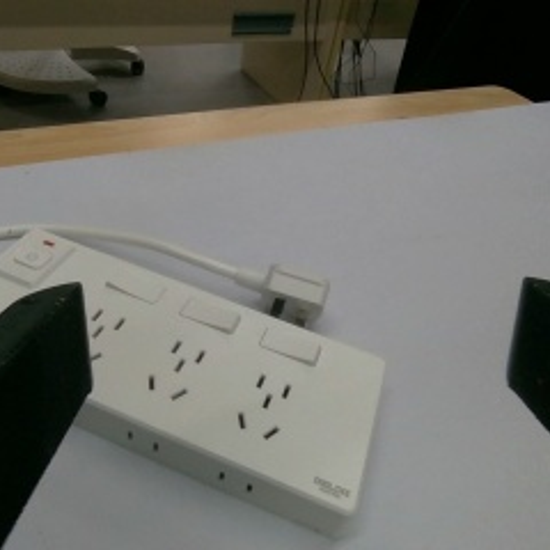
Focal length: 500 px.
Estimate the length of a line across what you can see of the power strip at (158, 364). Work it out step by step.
Physical size ~ 8.9 cm
Edge pixels: (125, 445), (191, 286)
Apparent size = sqrt((191 - 125)**2 + (445 - 286)**2) = 172 px
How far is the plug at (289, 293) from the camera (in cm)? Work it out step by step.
Physical size ~ 3.4 cm
Edge pixels: (262, 285), (321, 304)
Apparent size = sqrt((321 - 262)**2 + (304 - 285)**2) = 62 px
Depth = focal length * physical size / apparent size = 500 * 3.4 / 62 = 27.4 cm
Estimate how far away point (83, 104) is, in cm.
177.1
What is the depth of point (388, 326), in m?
0.31
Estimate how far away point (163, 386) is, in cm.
22.6
